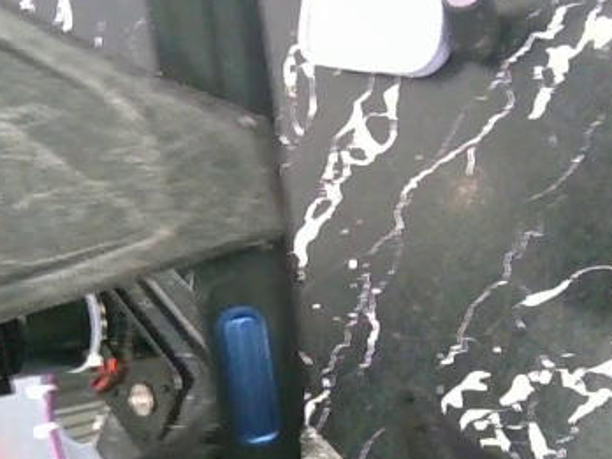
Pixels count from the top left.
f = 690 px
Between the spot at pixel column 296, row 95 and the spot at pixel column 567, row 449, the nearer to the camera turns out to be the spot at pixel column 567, row 449.
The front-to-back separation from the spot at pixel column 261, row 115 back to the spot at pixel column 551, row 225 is 16.8 centimetres.
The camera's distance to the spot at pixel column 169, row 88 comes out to 7.4 centimetres.
